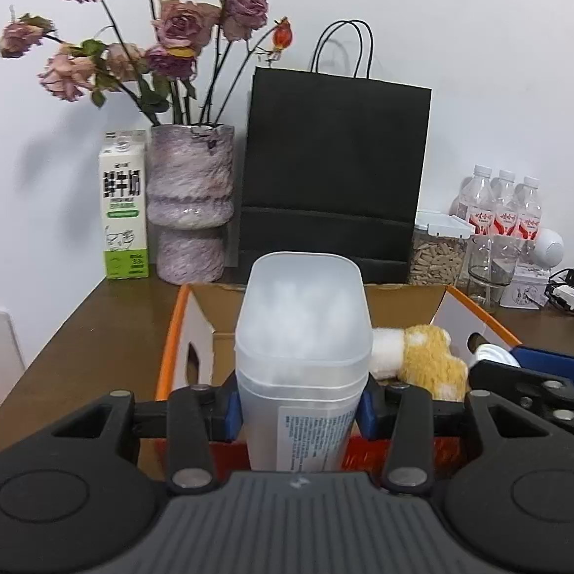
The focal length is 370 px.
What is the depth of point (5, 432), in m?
0.234
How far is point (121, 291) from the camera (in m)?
0.511
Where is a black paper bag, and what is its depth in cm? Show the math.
Pixel: (335, 148)
Edge pixels: (244, 170), (418, 188)
Apparent span = √((418 − 244)² + (188 − 170)²) = 175 px
Real span ≈ 24.9 cm
Depth = focal length × real span / apparent span = 370 × 24.9 / 175 = 52.6 cm
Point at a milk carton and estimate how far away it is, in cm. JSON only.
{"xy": [121, 159], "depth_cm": 48.1}
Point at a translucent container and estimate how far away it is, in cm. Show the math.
Pixel: (302, 331)
Edge pixels: (235, 359), (368, 365)
Apparent span = √((368 − 235)² + (365 − 359)²) = 133 px
Real span ≈ 3.8 cm
Depth = focal length × real span / apparent span = 370 × 3.8 / 133 = 10.6 cm
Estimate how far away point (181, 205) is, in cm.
48.6
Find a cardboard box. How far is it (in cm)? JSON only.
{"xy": [198, 349], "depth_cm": 34.4}
